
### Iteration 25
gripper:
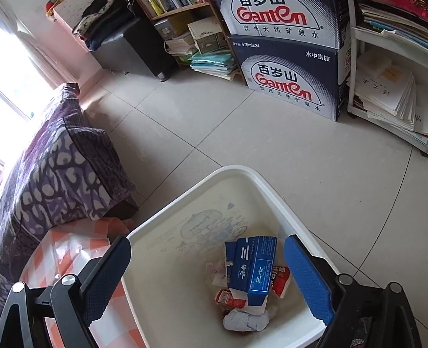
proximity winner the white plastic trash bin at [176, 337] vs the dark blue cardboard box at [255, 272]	white plastic trash bin

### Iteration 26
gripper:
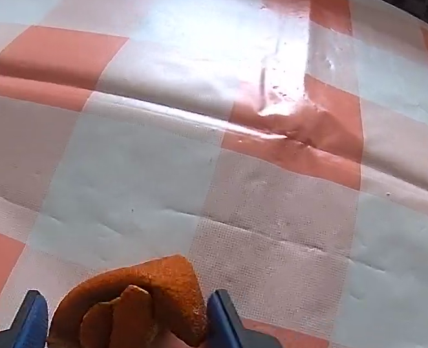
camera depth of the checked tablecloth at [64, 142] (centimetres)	14.7

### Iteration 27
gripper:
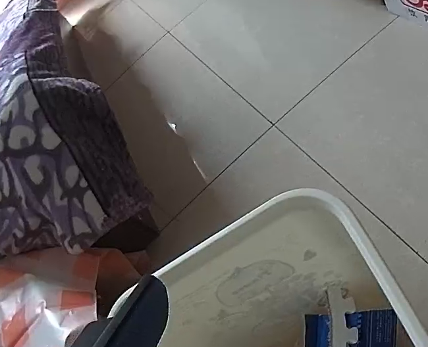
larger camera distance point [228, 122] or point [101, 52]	point [101, 52]
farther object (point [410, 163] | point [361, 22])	point [361, 22]
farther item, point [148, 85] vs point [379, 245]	point [148, 85]
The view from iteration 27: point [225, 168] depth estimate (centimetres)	70.7
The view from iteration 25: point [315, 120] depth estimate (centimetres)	54.9
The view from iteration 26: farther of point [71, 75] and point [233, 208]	point [71, 75]
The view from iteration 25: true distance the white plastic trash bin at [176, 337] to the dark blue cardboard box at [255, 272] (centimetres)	17.4
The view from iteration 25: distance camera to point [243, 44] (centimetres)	53.9
